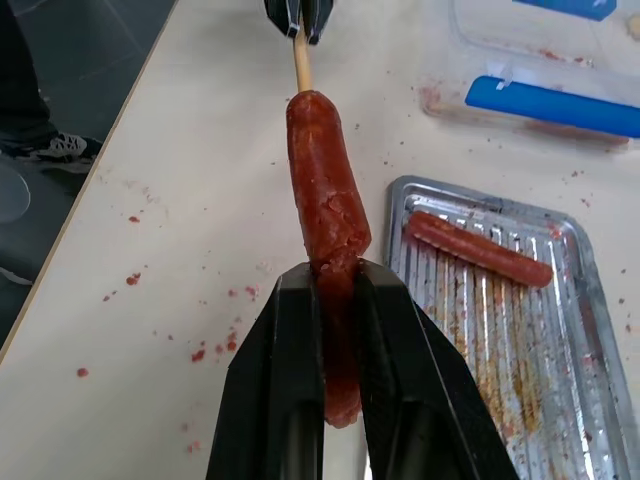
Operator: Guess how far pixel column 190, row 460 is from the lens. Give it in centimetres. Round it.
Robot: Approximately 17 cm
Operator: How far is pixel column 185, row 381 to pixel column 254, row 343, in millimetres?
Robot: Approximately 140 mm
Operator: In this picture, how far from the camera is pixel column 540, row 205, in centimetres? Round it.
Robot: Approximately 29 cm
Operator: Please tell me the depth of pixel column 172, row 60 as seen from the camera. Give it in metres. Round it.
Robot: Approximately 0.29 m
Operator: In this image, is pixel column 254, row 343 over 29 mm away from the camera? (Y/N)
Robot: Y
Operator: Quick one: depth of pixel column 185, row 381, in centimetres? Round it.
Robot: Approximately 19 cm
